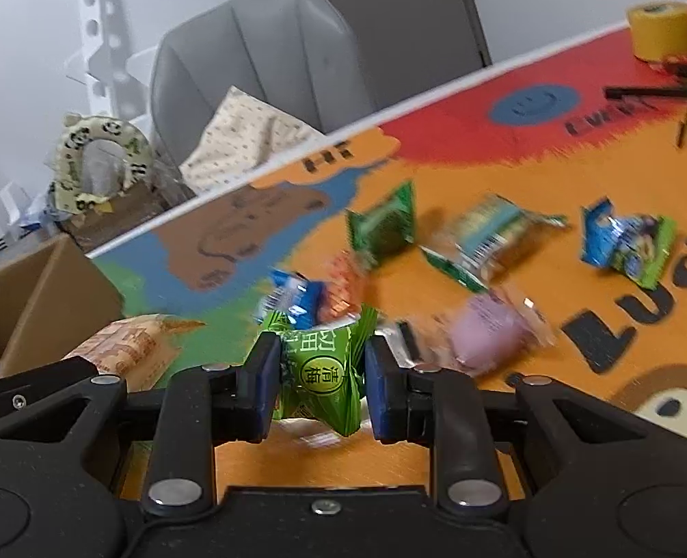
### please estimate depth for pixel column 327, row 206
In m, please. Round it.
0.45 m

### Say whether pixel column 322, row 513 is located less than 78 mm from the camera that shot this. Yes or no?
Yes

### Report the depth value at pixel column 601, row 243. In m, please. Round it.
0.26 m

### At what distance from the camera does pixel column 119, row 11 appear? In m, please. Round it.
1.59 m

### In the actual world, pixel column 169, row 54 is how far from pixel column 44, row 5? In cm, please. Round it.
104 cm

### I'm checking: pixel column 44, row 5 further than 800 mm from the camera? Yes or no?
Yes

